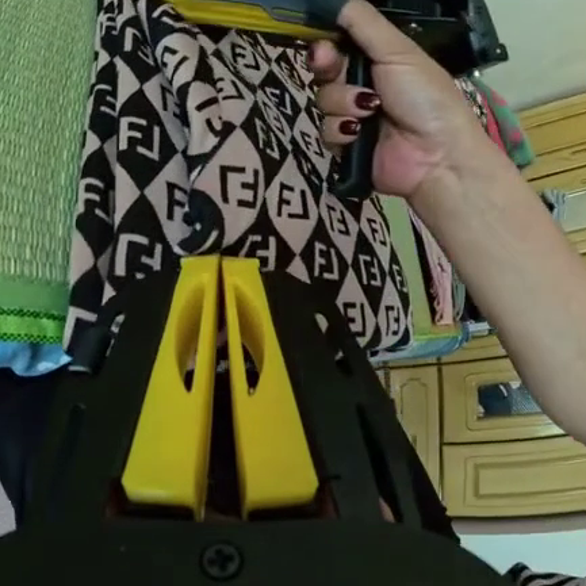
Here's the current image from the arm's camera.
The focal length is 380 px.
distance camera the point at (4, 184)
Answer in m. 0.193 m
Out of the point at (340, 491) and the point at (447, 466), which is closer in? the point at (340, 491)
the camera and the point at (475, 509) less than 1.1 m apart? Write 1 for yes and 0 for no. 0
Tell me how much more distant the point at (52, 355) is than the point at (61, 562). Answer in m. 0.190 m
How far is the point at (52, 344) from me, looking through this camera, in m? 0.219 m
